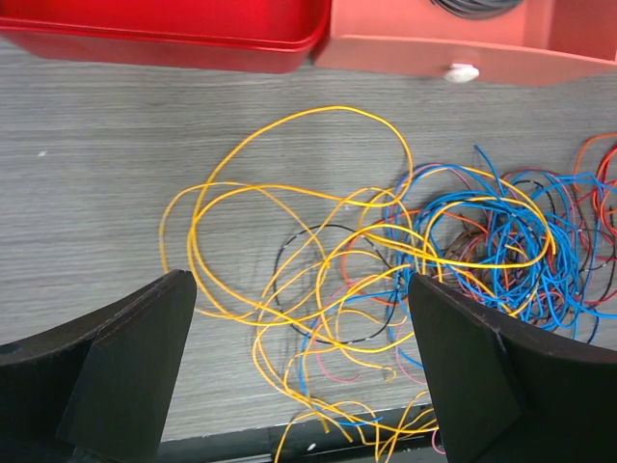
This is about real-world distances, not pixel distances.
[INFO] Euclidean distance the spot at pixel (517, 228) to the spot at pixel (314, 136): 17.7 cm
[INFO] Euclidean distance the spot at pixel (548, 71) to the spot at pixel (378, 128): 11.5 cm
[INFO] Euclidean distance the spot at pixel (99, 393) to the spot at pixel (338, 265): 21.7 cm
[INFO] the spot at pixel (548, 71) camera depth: 24.6 cm
